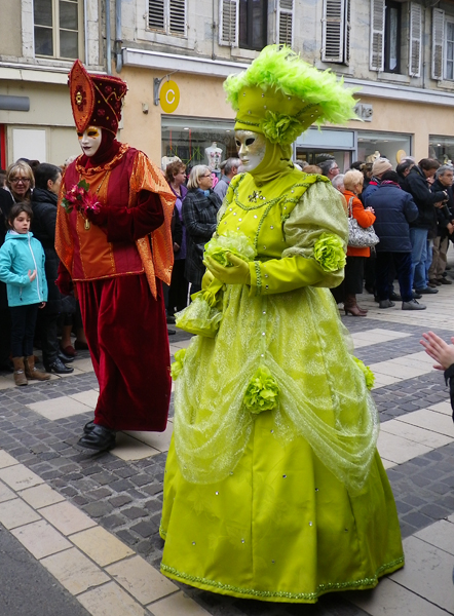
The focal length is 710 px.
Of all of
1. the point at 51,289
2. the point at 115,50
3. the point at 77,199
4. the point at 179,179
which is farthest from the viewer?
the point at 115,50

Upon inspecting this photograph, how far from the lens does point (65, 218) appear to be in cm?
443

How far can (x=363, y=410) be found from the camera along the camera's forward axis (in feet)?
9.57

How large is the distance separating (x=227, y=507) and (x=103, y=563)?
0.79 m

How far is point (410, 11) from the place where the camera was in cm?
1883

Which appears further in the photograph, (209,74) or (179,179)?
(209,74)

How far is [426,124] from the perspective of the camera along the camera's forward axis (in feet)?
65.9

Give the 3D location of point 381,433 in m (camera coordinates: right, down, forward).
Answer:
(1.03, 0.84, 4.70)

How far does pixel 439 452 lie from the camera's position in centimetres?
440

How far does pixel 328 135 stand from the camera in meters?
17.2

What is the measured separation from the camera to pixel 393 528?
9.73 feet

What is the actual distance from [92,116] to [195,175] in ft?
12.1

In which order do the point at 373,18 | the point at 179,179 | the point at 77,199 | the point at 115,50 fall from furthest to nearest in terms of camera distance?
the point at 373,18 → the point at 115,50 → the point at 179,179 → the point at 77,199

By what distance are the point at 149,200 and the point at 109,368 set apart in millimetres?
1042

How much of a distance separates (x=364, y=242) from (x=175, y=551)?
264 inches

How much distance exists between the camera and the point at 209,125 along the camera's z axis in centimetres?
1530

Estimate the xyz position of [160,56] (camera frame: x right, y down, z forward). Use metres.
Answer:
(-1.32, -4.99, 14.04)

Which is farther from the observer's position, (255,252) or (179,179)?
(179,179)

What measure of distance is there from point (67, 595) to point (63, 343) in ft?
14.1

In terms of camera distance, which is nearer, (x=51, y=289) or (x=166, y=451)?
(x=166, y=451)

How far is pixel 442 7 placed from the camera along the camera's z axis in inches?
777

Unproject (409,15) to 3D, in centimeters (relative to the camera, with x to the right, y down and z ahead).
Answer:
(487, -780, 1886)

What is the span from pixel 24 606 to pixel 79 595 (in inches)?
8.5
